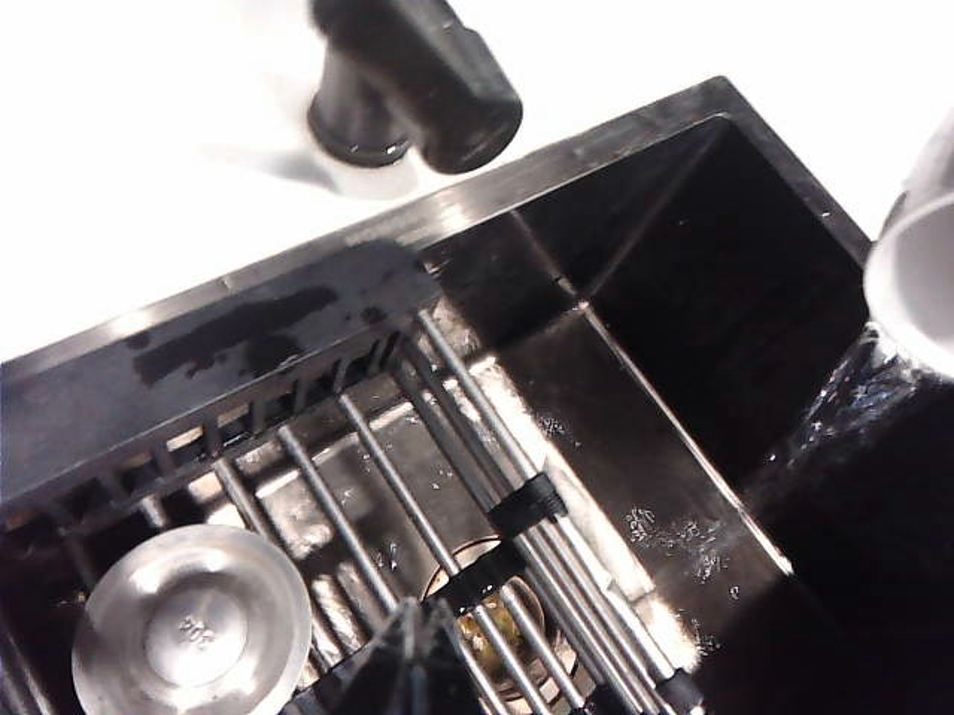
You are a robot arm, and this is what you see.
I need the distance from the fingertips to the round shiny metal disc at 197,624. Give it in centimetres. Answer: 20.6
